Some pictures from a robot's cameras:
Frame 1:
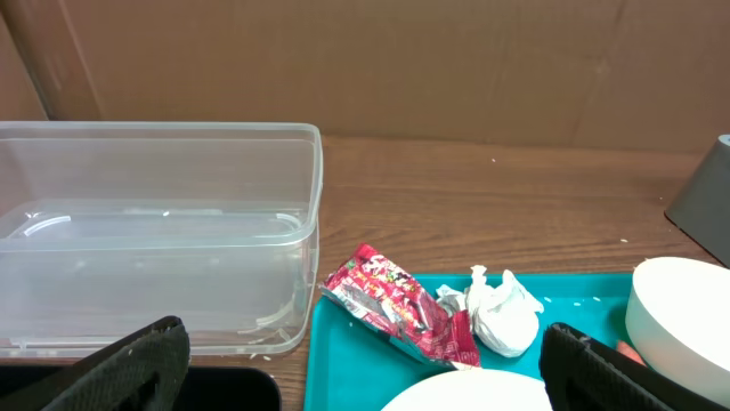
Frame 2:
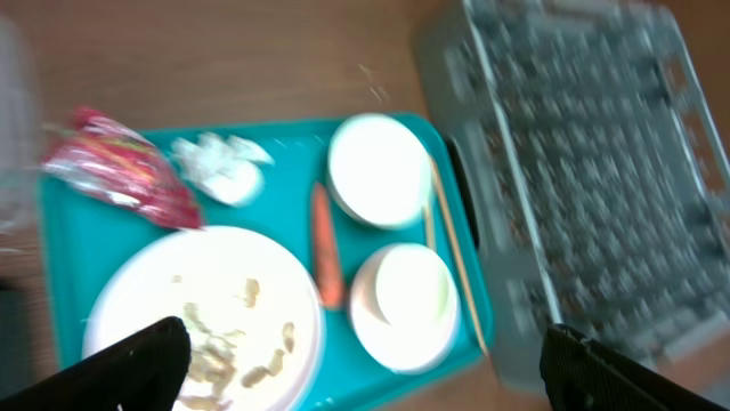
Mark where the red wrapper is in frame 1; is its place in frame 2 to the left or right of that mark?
left
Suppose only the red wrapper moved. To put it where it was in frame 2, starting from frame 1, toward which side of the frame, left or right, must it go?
left
